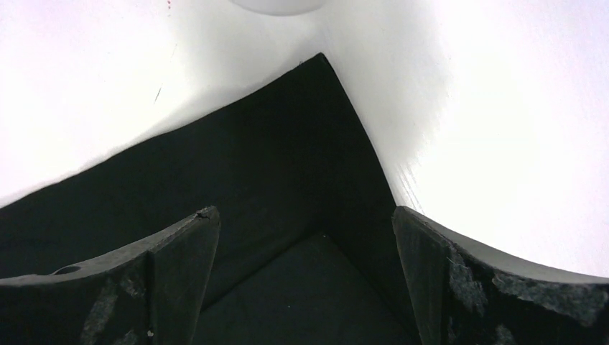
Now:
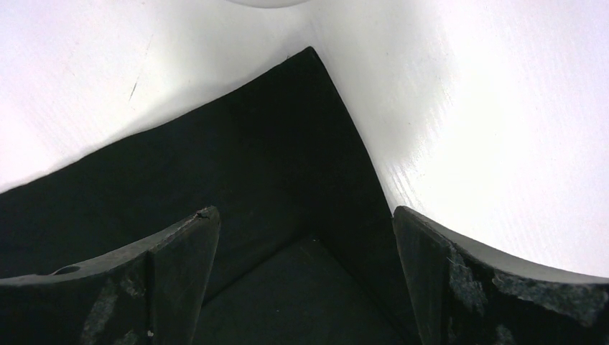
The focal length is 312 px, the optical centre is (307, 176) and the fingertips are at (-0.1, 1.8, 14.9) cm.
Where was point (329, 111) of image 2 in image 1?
[338, 113]
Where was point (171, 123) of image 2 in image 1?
[192, 124]
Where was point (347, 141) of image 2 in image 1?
[355, 142]
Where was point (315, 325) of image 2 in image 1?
[325, 321]
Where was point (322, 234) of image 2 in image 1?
[332, 231]
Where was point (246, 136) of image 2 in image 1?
[261, 137]
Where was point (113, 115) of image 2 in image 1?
[139, 118]
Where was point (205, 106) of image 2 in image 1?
[223, 108]
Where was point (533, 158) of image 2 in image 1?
[536, 158]
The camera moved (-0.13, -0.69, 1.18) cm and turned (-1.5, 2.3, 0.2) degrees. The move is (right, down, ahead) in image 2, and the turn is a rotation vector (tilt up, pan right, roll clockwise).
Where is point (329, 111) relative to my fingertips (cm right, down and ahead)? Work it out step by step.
In image 1: (338, 113)
Lens distortion: small
Without the rotation = (338, 113) rotated by (1.5, -2.3, -0.2) degrees = (325, 105)
Parallax in y = 105 − 111 = -6 px, too small to triangulate
Depth ≈ 19.5 cm
Right of the camera = (x − centre x) × depth / focal length = (329 − 307) × 19.5 / 312 = 1.4 cm
Down from the camera = (y − centre y) × depth / focal length = (111 − 176) × 19.5 / 312 = -4.1 cm
Offset = (right, down, depth) − fingertips = (1.4, -4.1, 19.5) − (-0.1, 1.8, 14.9) = (1.5, -5.9, 4.6) cm
Between the fingers? no
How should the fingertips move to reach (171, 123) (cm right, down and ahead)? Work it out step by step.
In image 1: (192, 124)
Lens distortion: small
Without the rotation = (192, 124) rotated by (1.5, -2.3, -0.2) degrees = (177, 115)
Parallax in y = 115 − 123 = -8 px, too small to triangulate
Depth ≈ 20.7 cm
Right of the camera = (x − centre x) × depth / focal length = (171 − 307) × 20.7 / 312 = -9.0 cm
Down from the camera = (y − centre y) × depth / focal length = (123 − 176) × 20.7 / 312 = -3.5 cm
Offset = (right, down, depth) − fingertips = (-9.0, -3.5, 20.7) − (-0.1, 1.8, 14.9) = (-8.9, -5.3, 5.8) cm
Between the fingers? no
